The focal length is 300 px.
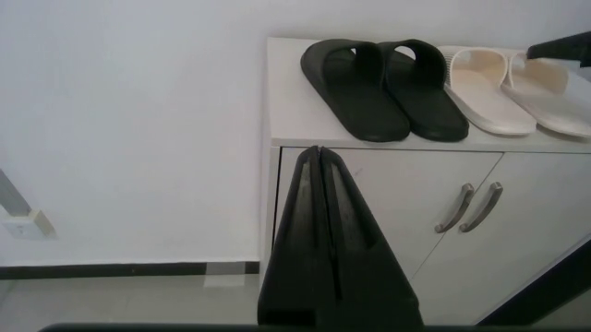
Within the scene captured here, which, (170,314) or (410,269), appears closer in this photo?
(410,269)

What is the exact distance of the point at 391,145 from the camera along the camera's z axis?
304mm

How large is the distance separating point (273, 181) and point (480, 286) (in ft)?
1.738

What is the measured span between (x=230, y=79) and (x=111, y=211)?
0.480m

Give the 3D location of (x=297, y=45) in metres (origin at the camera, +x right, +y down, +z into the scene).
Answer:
(0.007, -0.195, 0.473)

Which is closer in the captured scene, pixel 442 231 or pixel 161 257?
pixel 442 231

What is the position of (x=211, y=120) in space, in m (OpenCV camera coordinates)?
(-0.167, -0.100, 0.612)

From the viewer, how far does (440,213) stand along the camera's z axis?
402mm

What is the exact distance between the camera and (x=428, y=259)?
1.615 feet

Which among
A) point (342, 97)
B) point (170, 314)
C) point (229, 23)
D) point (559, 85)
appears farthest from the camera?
point (170, 314)

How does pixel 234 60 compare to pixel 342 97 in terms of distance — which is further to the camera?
pixel 234 60

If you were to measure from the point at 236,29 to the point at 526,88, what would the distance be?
44.6 cm

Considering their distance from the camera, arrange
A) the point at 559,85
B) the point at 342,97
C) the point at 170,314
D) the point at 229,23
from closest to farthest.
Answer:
1. the point at 342,97
2. the point at 559,85
3. the point at 229,23
4. the point at 170,314

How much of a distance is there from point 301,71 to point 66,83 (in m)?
0.443

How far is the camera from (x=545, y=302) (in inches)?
28.50

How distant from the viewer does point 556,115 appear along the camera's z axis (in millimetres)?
365

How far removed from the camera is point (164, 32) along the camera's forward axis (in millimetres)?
500

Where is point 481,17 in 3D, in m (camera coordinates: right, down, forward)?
(0.340, -0.274, 0.537)

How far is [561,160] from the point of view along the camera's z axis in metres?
0.357

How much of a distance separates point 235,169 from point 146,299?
1.799 feet

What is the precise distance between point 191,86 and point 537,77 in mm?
559

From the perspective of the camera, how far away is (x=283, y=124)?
0.294 m

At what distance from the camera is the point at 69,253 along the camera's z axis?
2.795 ft
